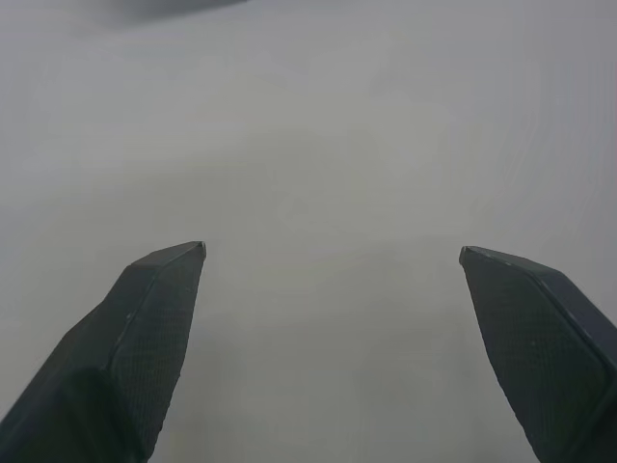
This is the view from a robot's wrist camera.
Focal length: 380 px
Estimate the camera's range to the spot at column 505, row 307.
7.9 cm.
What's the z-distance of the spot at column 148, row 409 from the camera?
6.5 cm.
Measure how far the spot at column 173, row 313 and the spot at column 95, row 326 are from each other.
1.7 cm.
